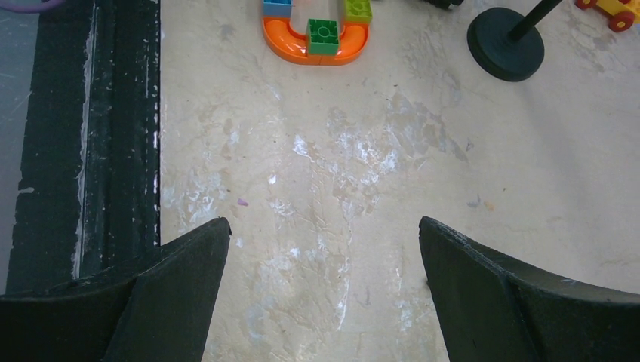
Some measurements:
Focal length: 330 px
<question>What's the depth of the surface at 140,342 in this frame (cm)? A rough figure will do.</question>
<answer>8 cm</answer>
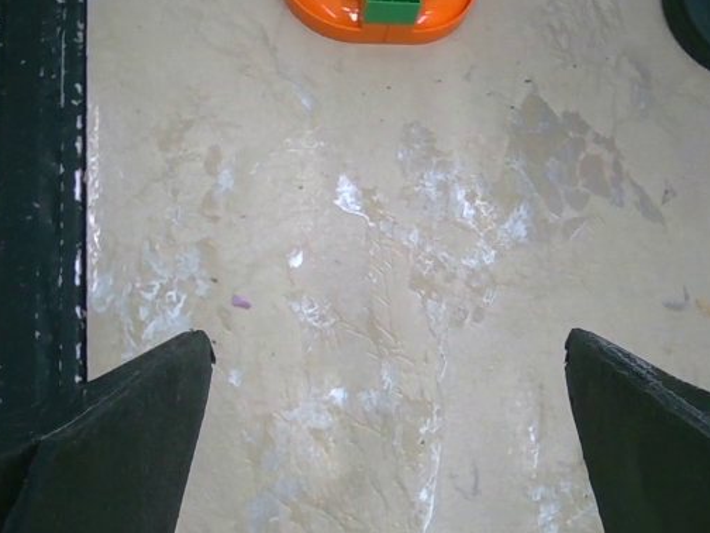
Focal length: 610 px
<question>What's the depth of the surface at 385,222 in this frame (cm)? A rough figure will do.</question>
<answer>35 cm</answer>
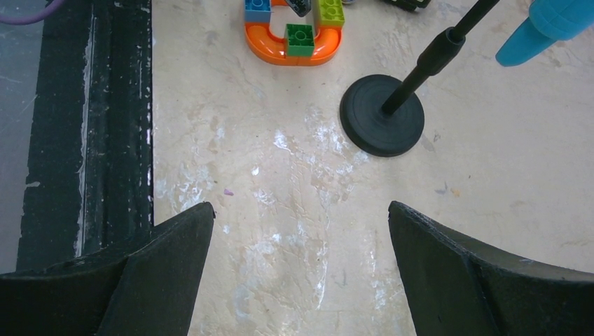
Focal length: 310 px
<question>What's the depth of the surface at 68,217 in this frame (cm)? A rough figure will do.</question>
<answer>29 cm</answer>
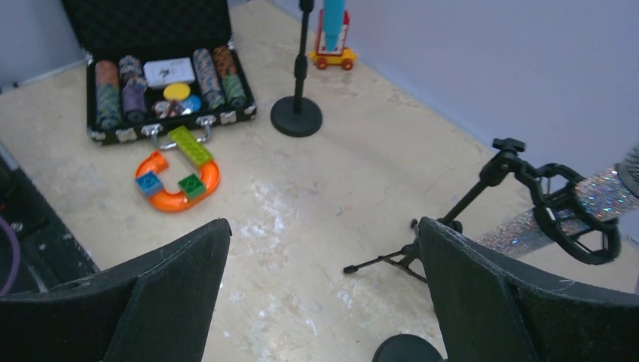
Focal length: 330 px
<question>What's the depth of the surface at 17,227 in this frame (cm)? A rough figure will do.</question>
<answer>48 cm</answer>
